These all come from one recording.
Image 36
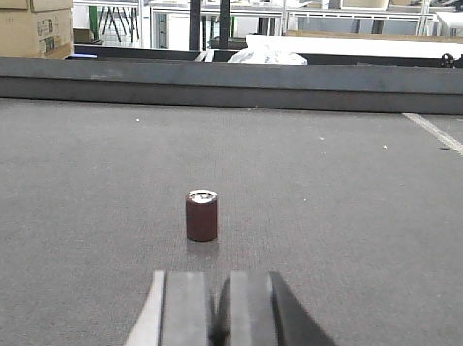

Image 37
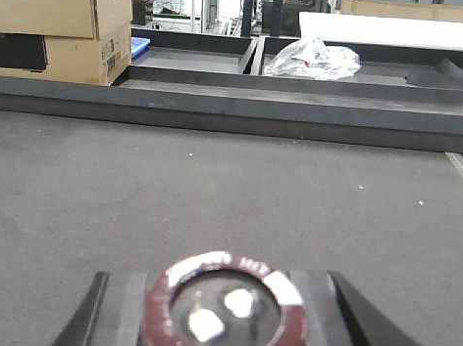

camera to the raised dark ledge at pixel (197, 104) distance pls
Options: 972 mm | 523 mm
972 mm
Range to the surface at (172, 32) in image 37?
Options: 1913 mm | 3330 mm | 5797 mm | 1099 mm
1913 mm
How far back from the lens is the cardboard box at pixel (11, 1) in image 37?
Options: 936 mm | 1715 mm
936 mm
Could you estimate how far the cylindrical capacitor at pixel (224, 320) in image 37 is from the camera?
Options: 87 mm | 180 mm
87 mm
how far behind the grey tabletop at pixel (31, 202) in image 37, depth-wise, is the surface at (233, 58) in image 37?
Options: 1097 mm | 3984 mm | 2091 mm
1097 mm
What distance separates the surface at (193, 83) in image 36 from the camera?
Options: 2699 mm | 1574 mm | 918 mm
918 mm
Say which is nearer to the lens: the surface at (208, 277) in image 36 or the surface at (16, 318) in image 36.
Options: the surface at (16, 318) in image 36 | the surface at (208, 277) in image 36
the surface at (16, 318) in image 36
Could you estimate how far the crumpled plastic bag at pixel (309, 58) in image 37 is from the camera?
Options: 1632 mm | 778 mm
1632 mm
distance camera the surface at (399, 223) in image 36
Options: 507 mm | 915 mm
507 mm
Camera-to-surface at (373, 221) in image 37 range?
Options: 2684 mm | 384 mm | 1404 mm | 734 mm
734 mm
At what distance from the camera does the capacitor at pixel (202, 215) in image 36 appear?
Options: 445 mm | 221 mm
445 mm
